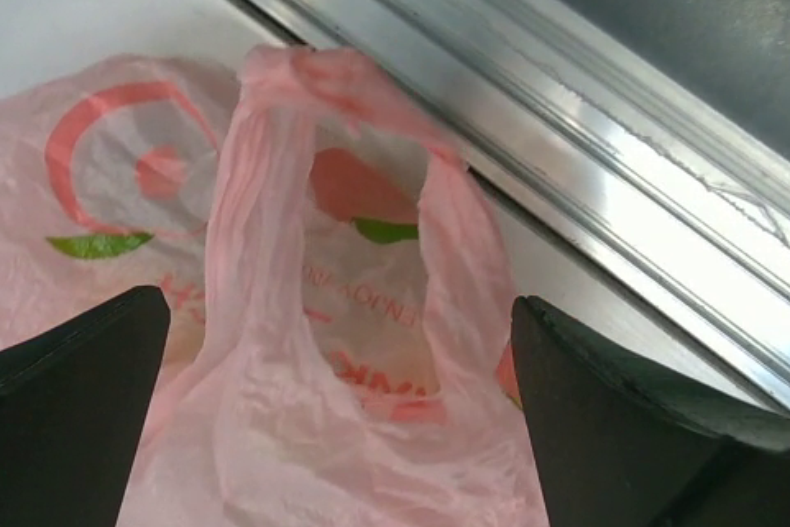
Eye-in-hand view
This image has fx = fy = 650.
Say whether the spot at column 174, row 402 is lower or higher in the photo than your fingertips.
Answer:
Lower
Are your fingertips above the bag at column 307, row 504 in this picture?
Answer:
Yes
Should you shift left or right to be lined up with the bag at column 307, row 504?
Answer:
Left
